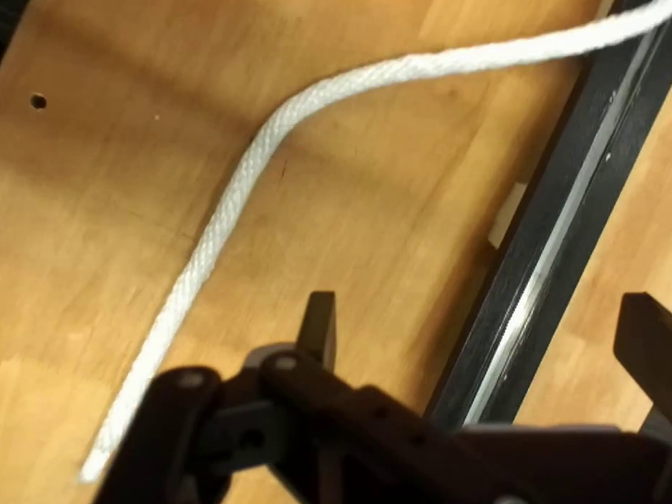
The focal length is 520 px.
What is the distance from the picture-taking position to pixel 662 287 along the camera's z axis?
0.467 meters

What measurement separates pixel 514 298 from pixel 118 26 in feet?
1.045

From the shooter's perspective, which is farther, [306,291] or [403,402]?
[403,402]

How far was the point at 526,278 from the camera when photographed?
372 mm

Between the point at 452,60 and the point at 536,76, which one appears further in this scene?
the point at 536,76

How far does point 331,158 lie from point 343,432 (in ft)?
1.019

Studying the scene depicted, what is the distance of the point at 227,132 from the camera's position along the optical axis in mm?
366

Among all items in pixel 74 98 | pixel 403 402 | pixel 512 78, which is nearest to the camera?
pixel 74 98

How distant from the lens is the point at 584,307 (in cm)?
45.3

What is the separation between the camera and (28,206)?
0.352m

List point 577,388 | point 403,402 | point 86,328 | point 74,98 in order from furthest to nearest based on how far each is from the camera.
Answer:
point 577,388 > point 403,402 > point 86,328 > point 74,98

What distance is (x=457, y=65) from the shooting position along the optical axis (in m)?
0.366

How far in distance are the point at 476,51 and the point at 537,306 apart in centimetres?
18.9

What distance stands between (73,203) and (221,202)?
93 millimetres

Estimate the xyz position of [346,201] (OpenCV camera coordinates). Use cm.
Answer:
(0.9, -3.7, 39.1)

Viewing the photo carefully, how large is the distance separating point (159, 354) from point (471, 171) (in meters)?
0.267

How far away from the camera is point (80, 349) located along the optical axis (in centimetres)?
37.5

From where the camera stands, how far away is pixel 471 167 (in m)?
0.405

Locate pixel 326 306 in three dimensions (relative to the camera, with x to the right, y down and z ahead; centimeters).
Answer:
(-0.2, 1.5, 14.7)

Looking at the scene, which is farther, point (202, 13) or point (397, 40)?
point (397, 40)

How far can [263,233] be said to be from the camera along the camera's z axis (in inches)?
15.10

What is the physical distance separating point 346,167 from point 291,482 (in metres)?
0.296

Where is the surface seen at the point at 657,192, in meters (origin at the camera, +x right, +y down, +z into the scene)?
(0.286, -0.053, 0.445)
